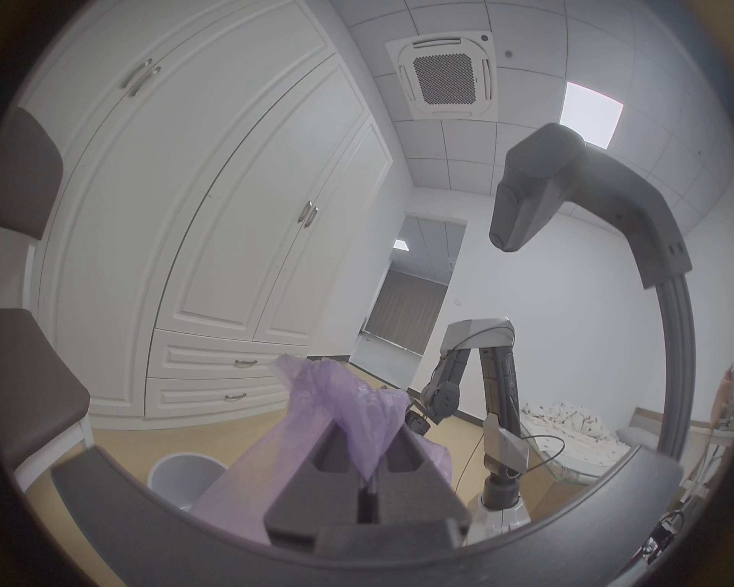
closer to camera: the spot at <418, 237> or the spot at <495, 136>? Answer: spot at <495, 136>
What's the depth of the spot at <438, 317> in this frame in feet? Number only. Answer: 7.7
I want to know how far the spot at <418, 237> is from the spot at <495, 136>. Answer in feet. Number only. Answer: 10.3
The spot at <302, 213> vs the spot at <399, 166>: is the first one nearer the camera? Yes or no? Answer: yes
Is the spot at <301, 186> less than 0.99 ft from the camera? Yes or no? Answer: no
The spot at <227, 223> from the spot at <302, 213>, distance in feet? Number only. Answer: 1.1
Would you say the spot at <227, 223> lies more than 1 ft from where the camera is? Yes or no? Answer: yes
